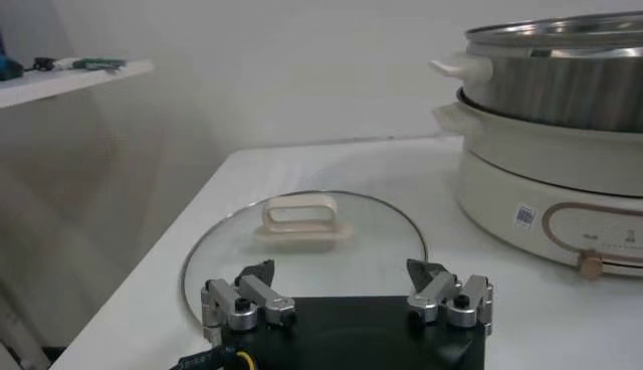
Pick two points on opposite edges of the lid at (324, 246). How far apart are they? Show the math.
True size: about 28.9 cm
Edges: (184, 265), (420, 234)
Apparent size = sqrt((420 - 184)^2 + (265 - 234)^2) = 238 px
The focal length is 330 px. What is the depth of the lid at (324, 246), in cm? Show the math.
Depth = focal length * true size / apparent size = 330 * 28.9 / 238 = 40.1 cm
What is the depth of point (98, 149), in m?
0.790
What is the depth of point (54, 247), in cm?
94.2
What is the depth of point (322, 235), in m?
0.381
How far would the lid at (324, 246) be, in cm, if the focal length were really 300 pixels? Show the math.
Depth = focal length * true size / apparent size = 300 * 28.9 / 238 = 36.4 cm
